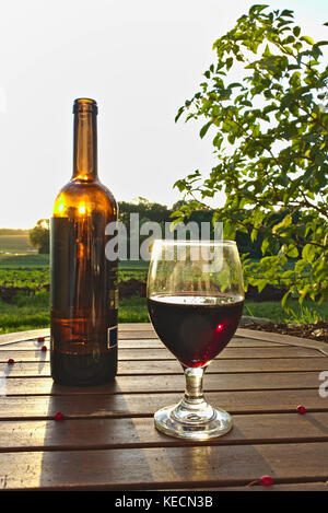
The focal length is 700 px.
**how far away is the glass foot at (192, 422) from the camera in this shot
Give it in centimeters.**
60.2 centimeters

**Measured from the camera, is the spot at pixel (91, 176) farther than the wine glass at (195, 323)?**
Yes

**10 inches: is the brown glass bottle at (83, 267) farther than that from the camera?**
Yes

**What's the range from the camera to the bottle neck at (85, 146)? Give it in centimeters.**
73.8 centimeters

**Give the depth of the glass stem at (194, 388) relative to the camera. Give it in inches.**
24.7 inches

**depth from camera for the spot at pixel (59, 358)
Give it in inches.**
28.1 inches

